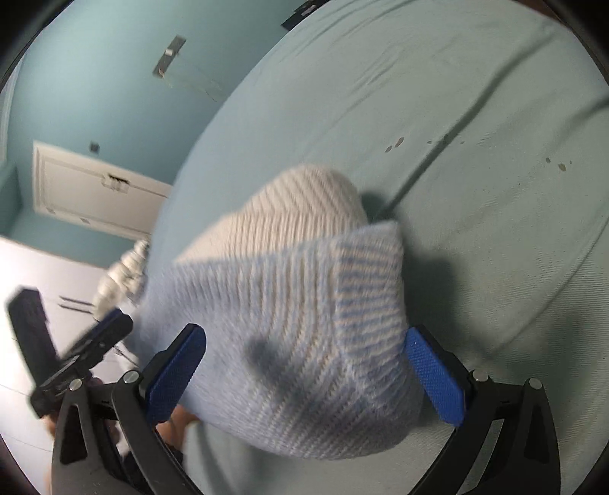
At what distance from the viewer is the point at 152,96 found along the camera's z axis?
3.782ft

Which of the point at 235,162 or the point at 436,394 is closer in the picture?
the point at 436,394

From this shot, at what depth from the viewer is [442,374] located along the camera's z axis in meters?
0.069

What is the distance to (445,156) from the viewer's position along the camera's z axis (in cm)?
14.4

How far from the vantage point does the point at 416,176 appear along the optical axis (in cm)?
16.0

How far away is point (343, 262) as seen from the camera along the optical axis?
10.0cm

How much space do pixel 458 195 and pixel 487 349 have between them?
10.7 centimetres

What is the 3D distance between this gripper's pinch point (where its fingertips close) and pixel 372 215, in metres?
0.105

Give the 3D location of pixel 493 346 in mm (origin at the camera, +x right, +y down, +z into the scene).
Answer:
(118, 54, 102)

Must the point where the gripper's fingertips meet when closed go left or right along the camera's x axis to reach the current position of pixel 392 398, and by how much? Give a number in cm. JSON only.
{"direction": "right", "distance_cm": 4.3}

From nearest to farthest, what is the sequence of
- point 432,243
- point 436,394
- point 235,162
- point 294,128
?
1. point 436,394
2. point 432,243
3. point 294,128
4. point 235,162

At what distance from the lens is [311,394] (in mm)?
101

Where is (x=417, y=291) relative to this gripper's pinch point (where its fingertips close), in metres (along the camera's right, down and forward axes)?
(0.077, -0.014, 0.018)

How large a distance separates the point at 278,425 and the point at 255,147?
0.380 m

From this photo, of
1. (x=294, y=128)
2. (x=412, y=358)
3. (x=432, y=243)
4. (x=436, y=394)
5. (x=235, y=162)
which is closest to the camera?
(x=436, y=394)

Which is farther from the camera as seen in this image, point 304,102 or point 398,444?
point 304,102

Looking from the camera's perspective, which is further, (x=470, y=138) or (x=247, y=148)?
(x=247, y=148)

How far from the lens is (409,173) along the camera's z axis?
0.164 m

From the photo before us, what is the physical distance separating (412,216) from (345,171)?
0.084 metres

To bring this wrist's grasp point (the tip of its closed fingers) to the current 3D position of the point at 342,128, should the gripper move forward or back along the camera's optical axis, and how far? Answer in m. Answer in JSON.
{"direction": "forward", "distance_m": 0.097}

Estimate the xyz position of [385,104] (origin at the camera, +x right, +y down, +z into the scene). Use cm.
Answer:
(8.4, -16.0, 19.3)

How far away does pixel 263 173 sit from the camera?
1.027 ft

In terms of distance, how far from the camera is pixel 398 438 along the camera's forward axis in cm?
9.8

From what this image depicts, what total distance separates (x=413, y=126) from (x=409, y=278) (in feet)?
0.440

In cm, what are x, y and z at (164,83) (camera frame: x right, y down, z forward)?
(-101.8, -128.0, 111.3)

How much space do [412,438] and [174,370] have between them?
16.0cm

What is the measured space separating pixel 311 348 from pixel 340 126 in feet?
0.756
